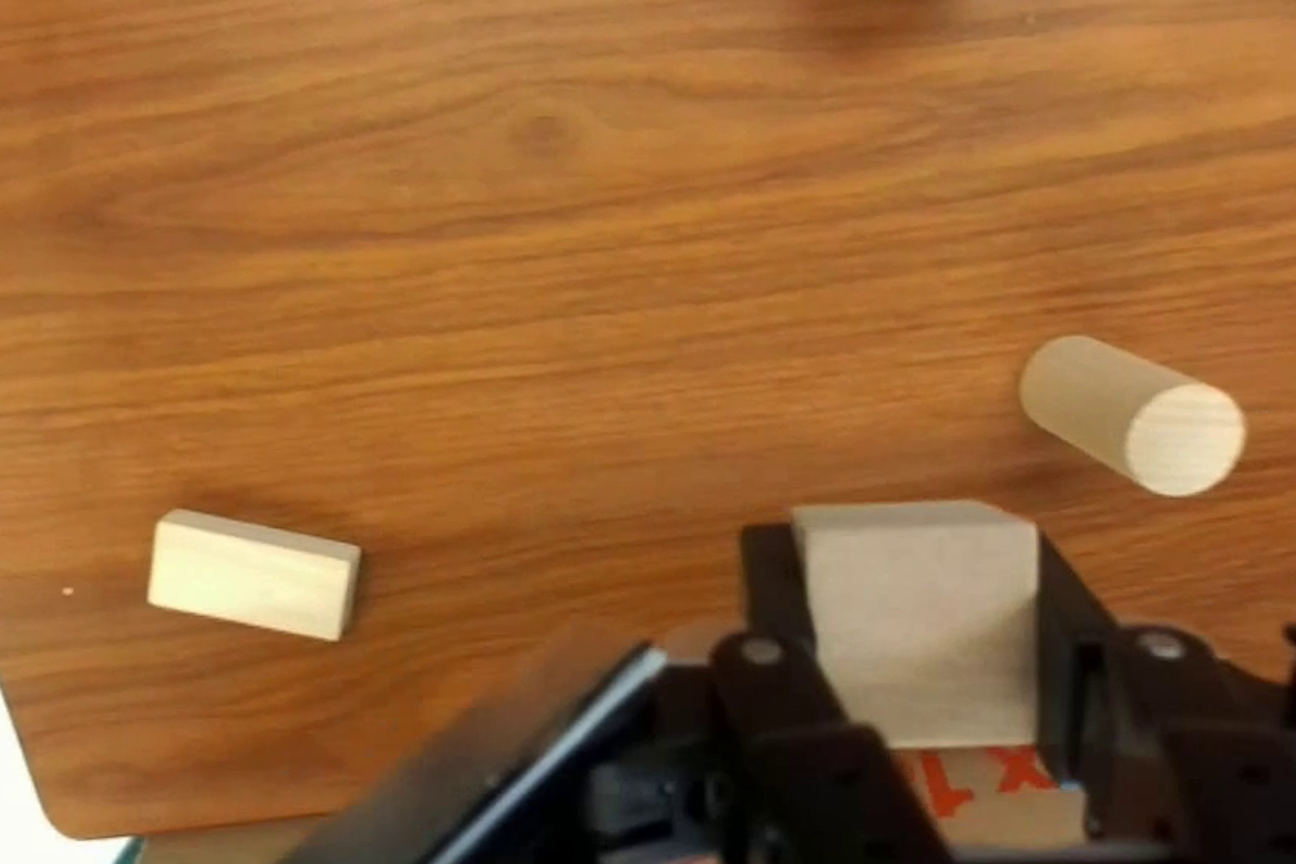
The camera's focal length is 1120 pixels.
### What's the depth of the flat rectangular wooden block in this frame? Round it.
Approximately 36 cm.

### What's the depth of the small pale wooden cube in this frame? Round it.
Approximately 16 cm.

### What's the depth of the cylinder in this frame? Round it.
Approximately 30 cm.

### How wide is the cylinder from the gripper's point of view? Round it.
Around 3 cm across.

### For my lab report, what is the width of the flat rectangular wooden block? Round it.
3 cm wide.

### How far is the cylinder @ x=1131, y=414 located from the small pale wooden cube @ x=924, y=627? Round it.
approx 17 cm

